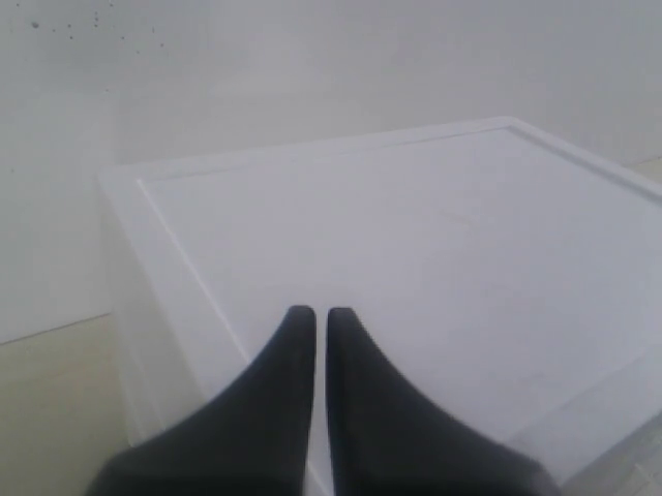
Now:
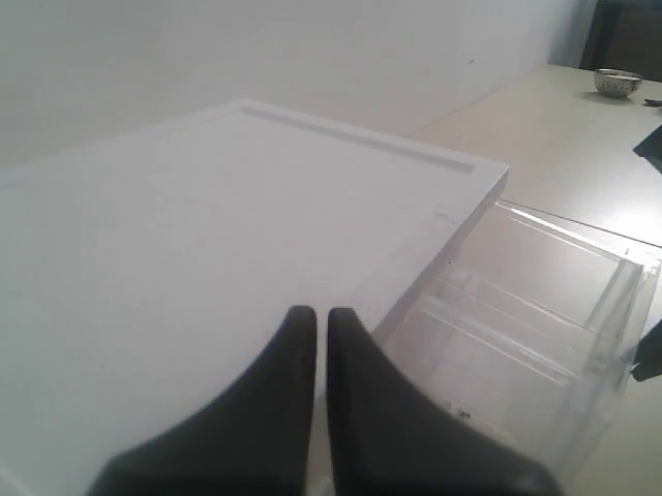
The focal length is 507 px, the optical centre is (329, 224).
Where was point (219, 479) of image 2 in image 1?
on the gripper
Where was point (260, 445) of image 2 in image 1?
on the gripper
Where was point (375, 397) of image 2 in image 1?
on the gripper
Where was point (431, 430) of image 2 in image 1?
on the gripper
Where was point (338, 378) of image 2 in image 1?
on the gripper
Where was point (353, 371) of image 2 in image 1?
on the gripper
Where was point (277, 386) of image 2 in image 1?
on the gripper
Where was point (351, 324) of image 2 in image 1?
on the gripper
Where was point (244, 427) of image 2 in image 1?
on the gripper
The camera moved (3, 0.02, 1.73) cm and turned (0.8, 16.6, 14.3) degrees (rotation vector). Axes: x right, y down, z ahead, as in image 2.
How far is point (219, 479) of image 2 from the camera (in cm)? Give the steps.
In image 1: it moves with the camera, so can't triangulate
Depth by eye ≈ 5.0 cm
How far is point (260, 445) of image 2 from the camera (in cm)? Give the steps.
In image 1: it moves with the camera, so can't triangulate
Depth by eye ≈ 6.0 cm
